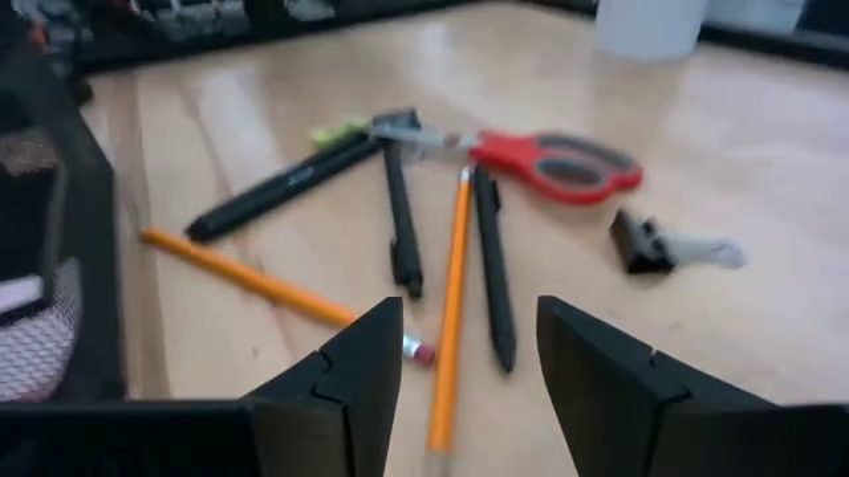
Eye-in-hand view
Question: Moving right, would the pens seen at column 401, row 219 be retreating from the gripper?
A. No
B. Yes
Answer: A. No

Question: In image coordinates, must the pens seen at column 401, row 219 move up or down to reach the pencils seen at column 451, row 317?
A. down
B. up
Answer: A. down

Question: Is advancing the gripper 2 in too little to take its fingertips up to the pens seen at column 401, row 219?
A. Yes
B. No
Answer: A. Yes

